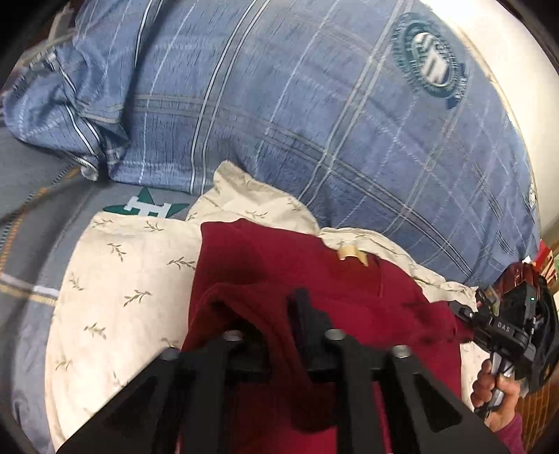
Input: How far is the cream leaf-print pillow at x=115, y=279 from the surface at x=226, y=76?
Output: 21.9 centimeters
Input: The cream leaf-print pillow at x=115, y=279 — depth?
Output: 13.9 centimeters
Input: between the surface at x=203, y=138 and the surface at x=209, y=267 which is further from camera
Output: the surface at x=203, y=138
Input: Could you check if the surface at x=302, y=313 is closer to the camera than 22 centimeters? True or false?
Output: true
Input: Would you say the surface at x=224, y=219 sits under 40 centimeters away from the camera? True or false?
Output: true
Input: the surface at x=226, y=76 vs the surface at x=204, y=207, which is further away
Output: the surface at x=204, y=207
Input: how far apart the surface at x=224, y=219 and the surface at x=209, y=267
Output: 8.7 centimeters
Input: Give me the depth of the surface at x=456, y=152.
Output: 23.5 centimeters
